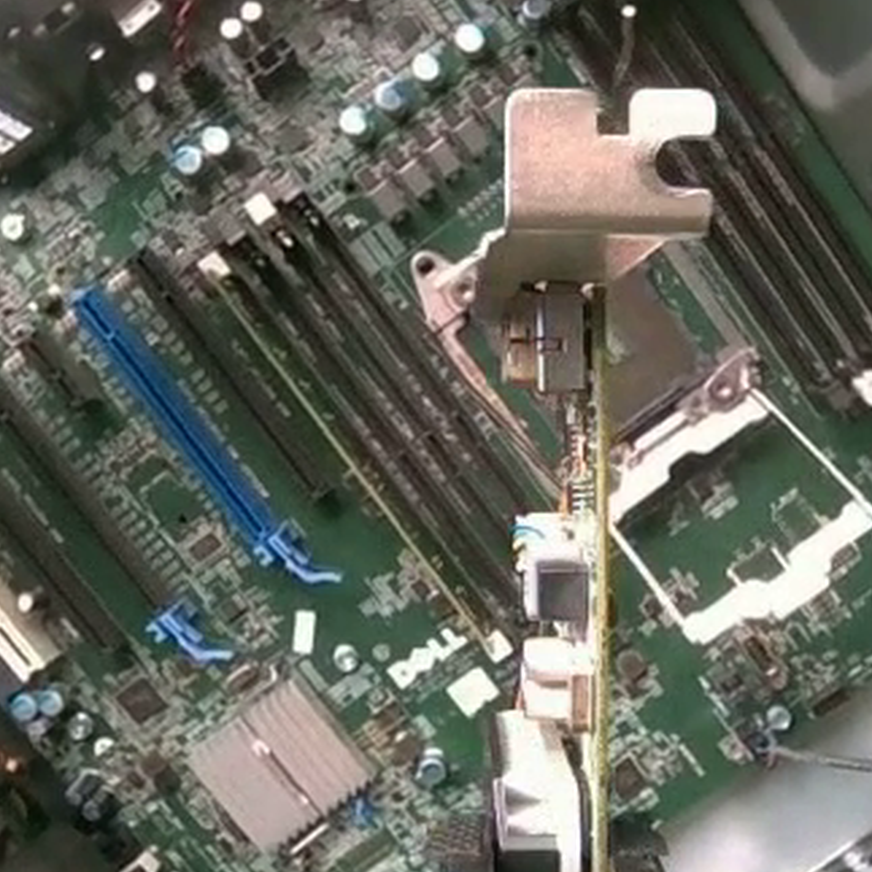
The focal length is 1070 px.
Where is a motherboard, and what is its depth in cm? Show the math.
Pixel: (176, 465)
Opposite edges: (125, 73), (706, 801)
Size in the image = sqrt((706 - 125)^2 + (801 - 73)^2) = 931 px
Real size ≈ 28.9 cm
Distance = focal length * real size / size in the image = 1070 * 28.9 / 931 = 33.2 cm
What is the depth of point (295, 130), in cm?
31.4
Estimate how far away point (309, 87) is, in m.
0.314
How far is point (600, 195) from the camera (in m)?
0.124
